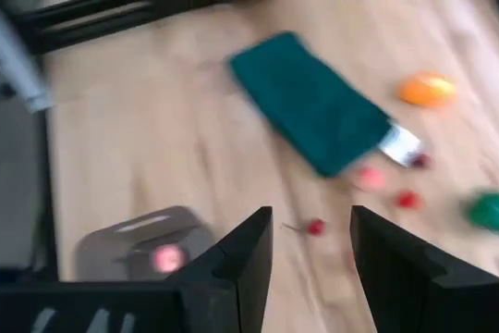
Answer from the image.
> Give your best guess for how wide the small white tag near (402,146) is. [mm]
50 mm
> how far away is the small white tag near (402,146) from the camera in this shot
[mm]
413 mm
